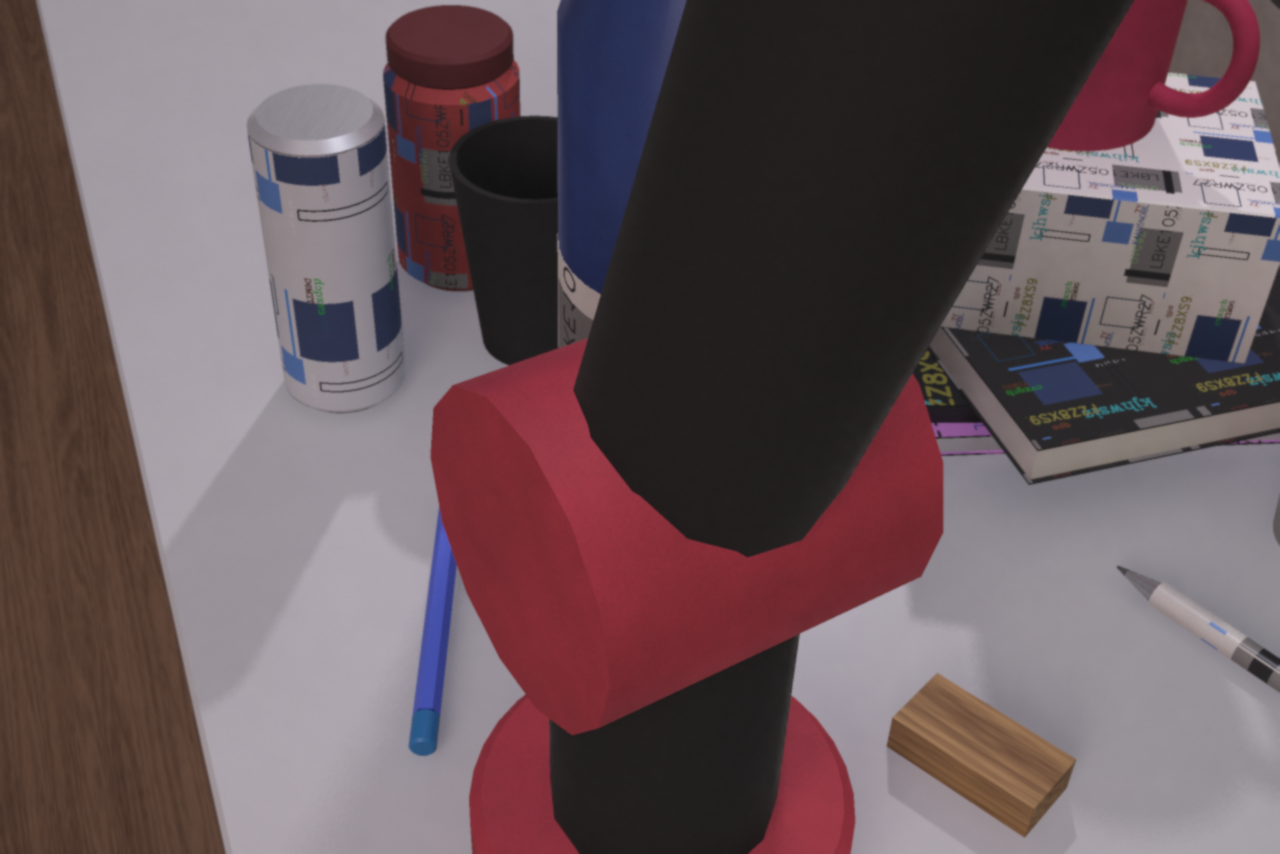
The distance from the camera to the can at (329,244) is sixty-two centimetres.
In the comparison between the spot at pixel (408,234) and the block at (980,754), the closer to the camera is the block at (980,754).
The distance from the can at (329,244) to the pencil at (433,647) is seventeen centimetres.
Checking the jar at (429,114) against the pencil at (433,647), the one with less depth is the pencil.
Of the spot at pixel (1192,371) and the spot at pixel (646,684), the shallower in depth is the spot at pixel (646,684).
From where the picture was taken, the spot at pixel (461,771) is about fifty-four centimetres away.
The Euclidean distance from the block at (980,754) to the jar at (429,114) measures thirty-six centimetres.
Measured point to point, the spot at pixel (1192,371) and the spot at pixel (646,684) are thirty-eight centimetres apart.
